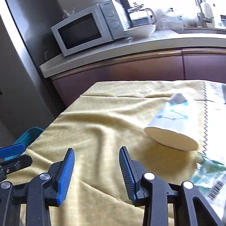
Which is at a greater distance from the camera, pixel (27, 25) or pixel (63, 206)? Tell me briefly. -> pixel (27, 25)
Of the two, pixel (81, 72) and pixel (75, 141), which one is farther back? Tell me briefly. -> Pixel (81, 72) sits farther back.
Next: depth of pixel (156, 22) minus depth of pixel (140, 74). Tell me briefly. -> 19.4 cm farther.
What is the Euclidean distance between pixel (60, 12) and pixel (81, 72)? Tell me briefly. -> Best guess: 77.8 cm.
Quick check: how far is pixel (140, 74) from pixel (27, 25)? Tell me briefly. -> 74.9 cm or so.
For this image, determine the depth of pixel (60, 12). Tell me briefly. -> 87.5 cm.
